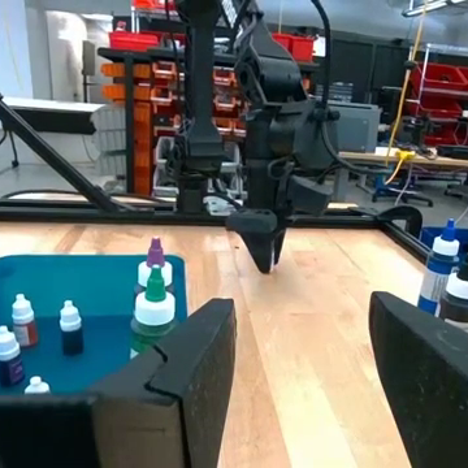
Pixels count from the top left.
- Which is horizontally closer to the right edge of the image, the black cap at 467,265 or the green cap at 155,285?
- the black cap
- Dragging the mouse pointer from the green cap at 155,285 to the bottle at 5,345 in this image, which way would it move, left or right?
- left
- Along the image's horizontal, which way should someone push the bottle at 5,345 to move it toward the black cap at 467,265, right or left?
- right
